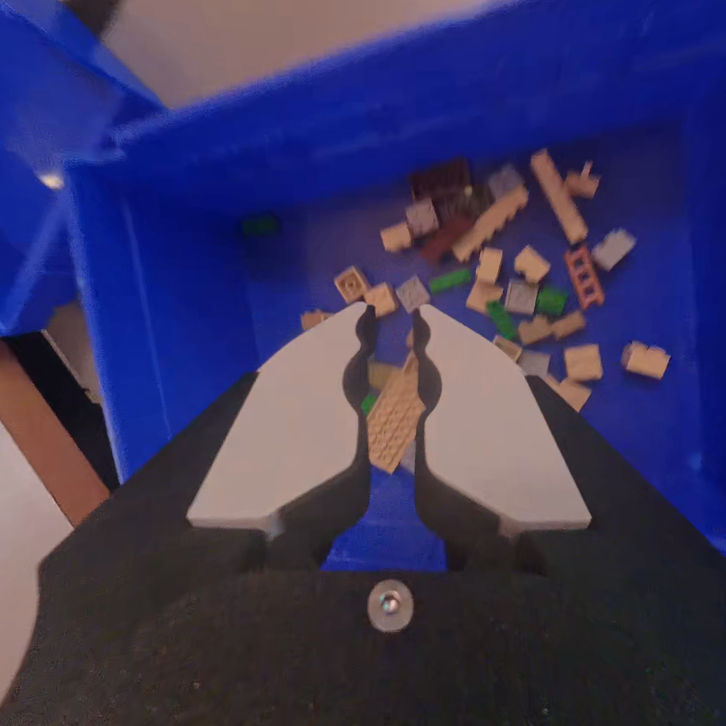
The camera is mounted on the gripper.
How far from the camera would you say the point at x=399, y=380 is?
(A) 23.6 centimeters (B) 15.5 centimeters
(A)
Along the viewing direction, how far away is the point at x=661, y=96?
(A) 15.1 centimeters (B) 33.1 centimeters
(A)
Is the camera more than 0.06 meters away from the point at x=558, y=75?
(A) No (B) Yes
(B)
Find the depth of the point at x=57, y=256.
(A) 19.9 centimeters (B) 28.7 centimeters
(B)
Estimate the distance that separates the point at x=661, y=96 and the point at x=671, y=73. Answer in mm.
16 millimeters.
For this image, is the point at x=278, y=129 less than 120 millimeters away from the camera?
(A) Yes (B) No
(B)
